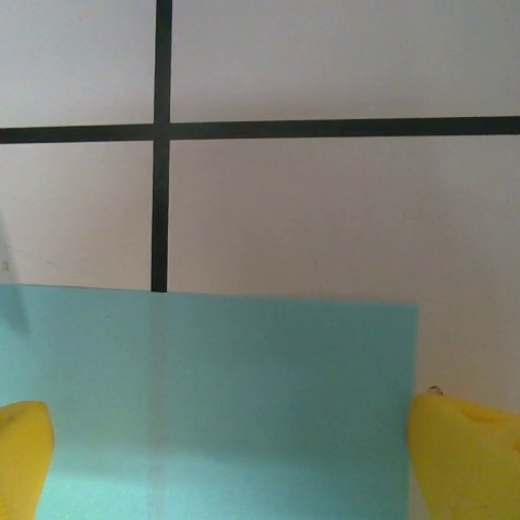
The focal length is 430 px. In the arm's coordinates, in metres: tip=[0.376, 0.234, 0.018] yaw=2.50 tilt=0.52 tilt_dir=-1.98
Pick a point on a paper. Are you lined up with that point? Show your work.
Paper: pixel (218, 369)
Going straight down, the gripper lands at: (230, 413)
Gap right in the image ≈ -0.002 m
Gap up in the image ≈ 0.010 m
Image right, in the arm's axes = (cos(yaw), sin(yaw)) = (cos(2.50), sin(2.50)) = (-0.801, 0.598)
Image up, in the arm's axes = (-sin(yaw), cos(yaw)) = (-0.598, -0.801)
Move = gap right × image right + gap up × image up = -0.002 × (-0.801, 0.598) + 0.010 × (-0.598, -0.801) = (-0.004, -0.009) m
Target = tip + move = (0.376, 0.234) + (-0.004, -0.009) = (0.372, 0.225) m
Distance to move = √((-0.004)² + (-0.009)²) = 0.010 m
Lined up (within 0.02 m)? 0.010 < 0.02, so yes
